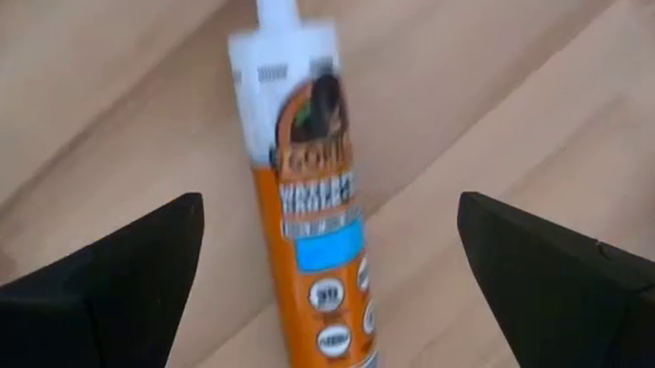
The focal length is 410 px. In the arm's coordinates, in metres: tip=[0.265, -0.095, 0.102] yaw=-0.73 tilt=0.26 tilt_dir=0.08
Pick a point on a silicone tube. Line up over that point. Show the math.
Silicone tube: at (291, 105)
Where the gripper would land: (293, 164)
Offset right in the image: about -0.001 m
Offset up in the image: about 0.025 m
Image right, in the arm's axes = (cos(yaw), sin(yaw)) = (cos(-0.73), sin(-0.73)) = (0.745, -0.667)
Image up, in the arm's axes = (-sin(yaw), cos(yaw)) = (0.667, 0.745)
Move = offset right * image right + offset up * image up = -0.001 * (0.745, -0.667) + 0.025 * (0.667, 0.745) = (0.016, 0.019) m
New position = tip + move = (0.265, -0.095) + (0.016, 0.019) = (0.281, -0.076) m
Distance to move = sqrt(0.016^2 + 0.019^2) = 0.025 m
Lined up before the move (within 0.02 m)? 0.025 >= 0.02, so no
